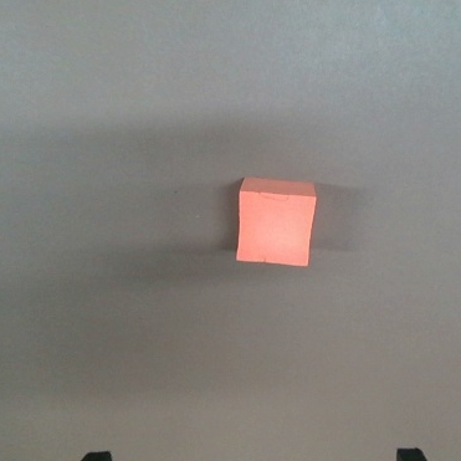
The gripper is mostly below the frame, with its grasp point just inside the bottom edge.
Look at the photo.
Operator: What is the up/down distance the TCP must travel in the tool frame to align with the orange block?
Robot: Moving 0.094 m up aligns it.
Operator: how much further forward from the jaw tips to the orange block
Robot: 0.240 m in the pointing direction.
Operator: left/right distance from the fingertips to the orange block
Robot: That's 0.005 m to the right.
